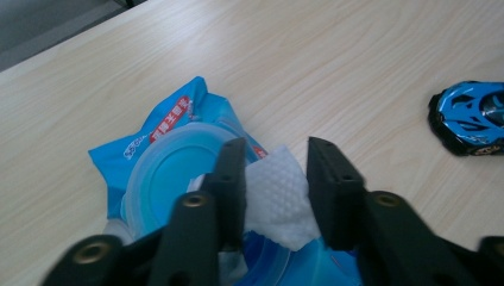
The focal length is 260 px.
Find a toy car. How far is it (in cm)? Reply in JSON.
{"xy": [472, 116], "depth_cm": 22.3}
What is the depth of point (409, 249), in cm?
5.3
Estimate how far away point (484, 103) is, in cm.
22.7
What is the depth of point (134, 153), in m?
0.188
